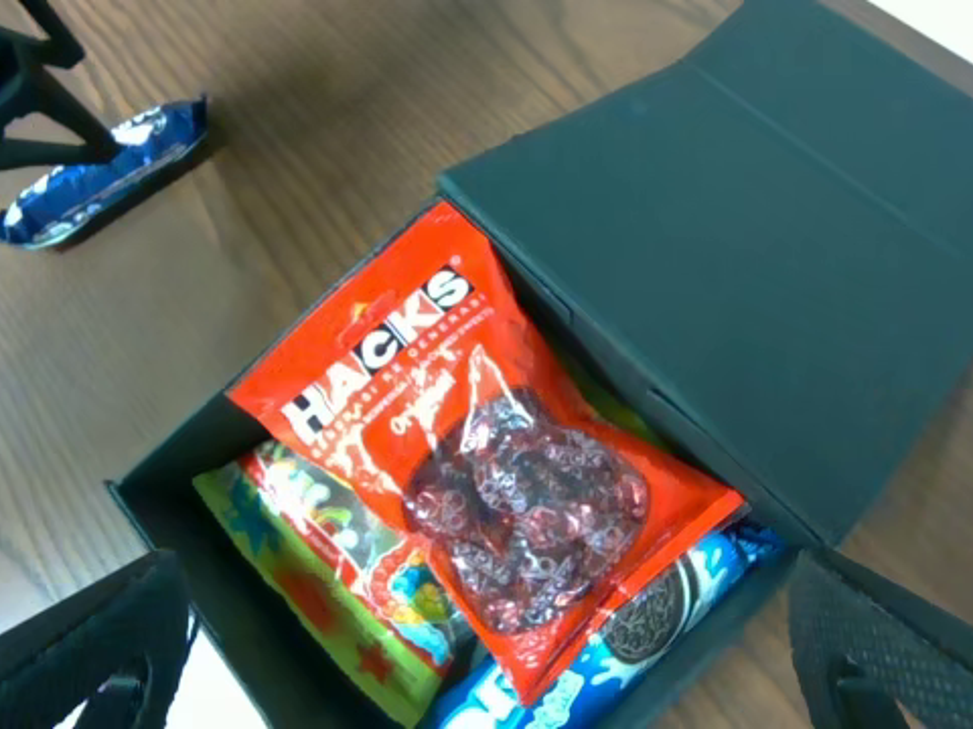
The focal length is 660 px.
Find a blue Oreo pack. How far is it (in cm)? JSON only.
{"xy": [603, 667], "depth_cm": 24.2}
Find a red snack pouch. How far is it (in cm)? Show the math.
Location: (414, 391)
Opposite edges: (334, 289), (629, 596)
Apparent size = sqrt((629 - 334)^2 + (596 - 289)^2) = 426 px
Physical size ≈ 16.1 cm
Depth = focal length * physical size / apparent size = 660 * 16.1 / 426 = 24.9 cm
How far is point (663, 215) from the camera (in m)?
0.287
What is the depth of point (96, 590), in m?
0.080
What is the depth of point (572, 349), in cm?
28.0
